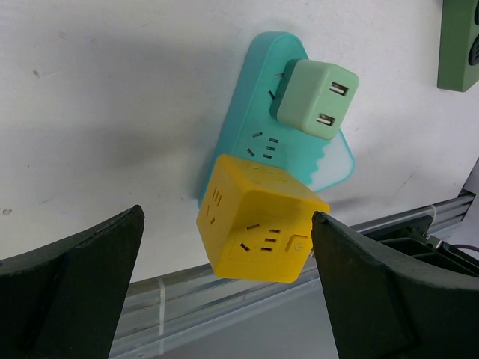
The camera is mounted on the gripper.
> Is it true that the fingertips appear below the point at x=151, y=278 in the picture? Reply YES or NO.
NO
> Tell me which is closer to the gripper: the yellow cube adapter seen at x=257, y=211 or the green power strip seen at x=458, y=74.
yellow cube adapter
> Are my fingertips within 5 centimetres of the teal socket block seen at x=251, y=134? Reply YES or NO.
NO
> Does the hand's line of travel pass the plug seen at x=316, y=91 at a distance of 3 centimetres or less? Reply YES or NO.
NO
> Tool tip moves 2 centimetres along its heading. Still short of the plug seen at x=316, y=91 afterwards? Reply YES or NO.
YES
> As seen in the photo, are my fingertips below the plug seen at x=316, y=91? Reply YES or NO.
YES
